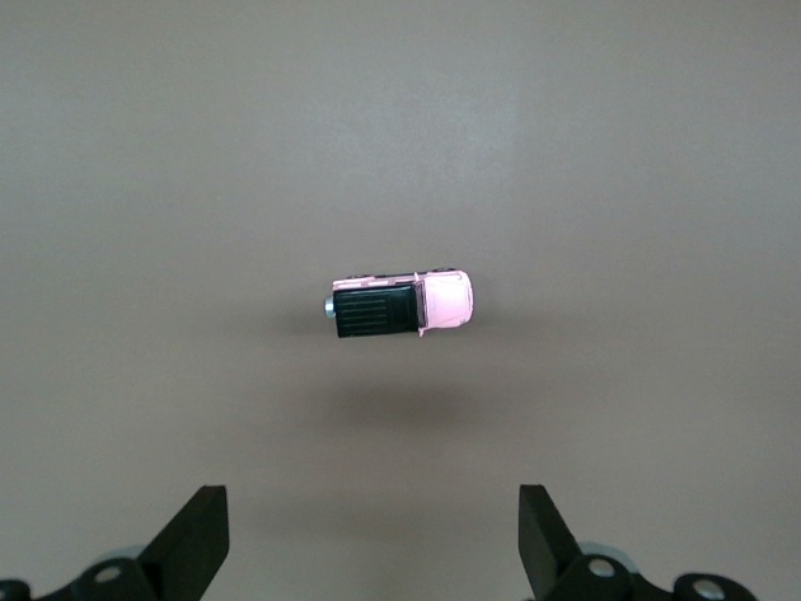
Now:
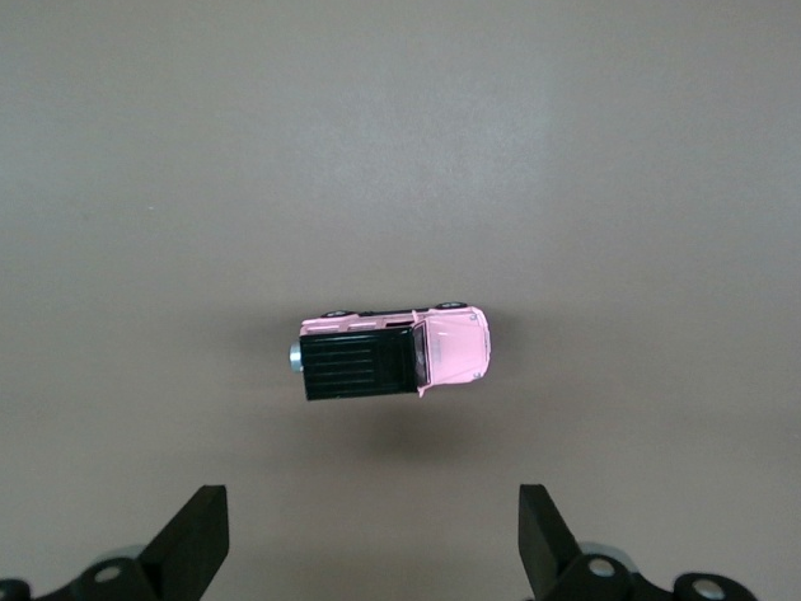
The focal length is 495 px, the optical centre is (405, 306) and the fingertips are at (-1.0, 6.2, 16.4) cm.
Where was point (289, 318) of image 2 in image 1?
[315, 289]
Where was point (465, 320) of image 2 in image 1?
[454, 280]
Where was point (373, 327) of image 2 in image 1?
[386, 285]
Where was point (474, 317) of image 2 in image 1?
[460, 277]
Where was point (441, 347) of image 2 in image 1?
[436, 299]
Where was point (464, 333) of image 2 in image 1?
[453, 289]
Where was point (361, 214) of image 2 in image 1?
[375, 201]
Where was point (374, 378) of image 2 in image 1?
[387, 320]
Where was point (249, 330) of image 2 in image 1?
[278, 304]
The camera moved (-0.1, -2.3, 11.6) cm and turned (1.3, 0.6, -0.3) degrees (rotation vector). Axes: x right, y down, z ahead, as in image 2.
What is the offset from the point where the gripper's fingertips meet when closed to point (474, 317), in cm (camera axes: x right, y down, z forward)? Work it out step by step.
In image 1: (460, 277)
Lens distortion: small
Corrected for the turn = (460, 277) rotated by (-1.3, -0.6, 0.3) degrees = (455, 289)
Shift in y = 289 − 317 = -28 px
Pixels from centre = 289 − 306 = -17 px
Depth = (focal length × move down − pixels from centre × move ahead) / shift = (495 × (-2.3) − (-17) × 11.6) / (-28) = (-1138.5 − (-197.2)) / (-28) = -941.3 / (-28) = 33.6 cm
Right of the camera = (x − centre x) × depth / focal length = (474 − 405) × 33.6 / 495 = 4.7 cm
Down from the camera = (y − centre y) × depth / focal length = (317 − 306) × 33.6 / 495 = 0.7 cm
Offset = (right, down, depth) − fingertips = (4.7, 0.7, 33.6) − (-1.0, 6.2, 16.4) = (5.7, -5.5, 17.2) cm
Between the fingers? no
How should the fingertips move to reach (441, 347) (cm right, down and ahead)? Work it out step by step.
In image 1: (436, 299)
Lens distortion: small
Corrected for the turn = (436, 299) rotated by (-1.3, -0.6, 0.3) degrees = (431, 310)
Shift in y = 310 − 347 = -37 px
Pixels from centre = 310 − 306 = 4 px
Depth = (focal length × move down − pixels from centre × move ahead) / shift = (495 × (-2.3) − 4 × 11.6) / (-37) = (-1138.5 − 46.4) / (-37) = -1184.9 / (-37) = 32.0 cm
Right of the camera = (x − centre x) × depth / focal length = (441 − 405) × 32.0 / 495 = 2.3 cm
Down from the camera = (y − centre y) × depth / focal length = (347 − 306) × 32.0 / 495 = 2.7 cm
Offset = (right, down, depth) − fingertips = (2.3, 2.7, 32.0) − (-1.0, 6.2, 16.4) = (3.3, -3.5, 15.6) cm
Between the fingers? no
